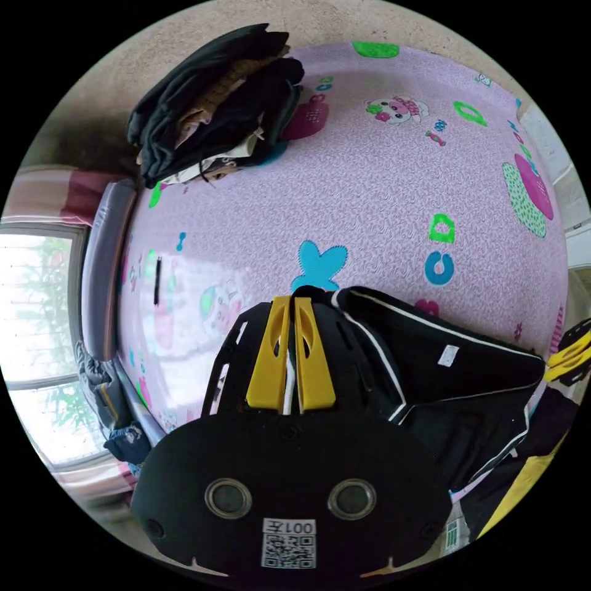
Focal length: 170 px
From where the picture was taken, point <313, 374> is about 7.2 centimeters away.
From the look of it, point <311, 362> is 7.7 centimeters from the camera.
The estimated depth of point <339, 446> from the camera is 4.2 centimeters.
The range from the camera to point <311, 368> is 7.4 centimeters.
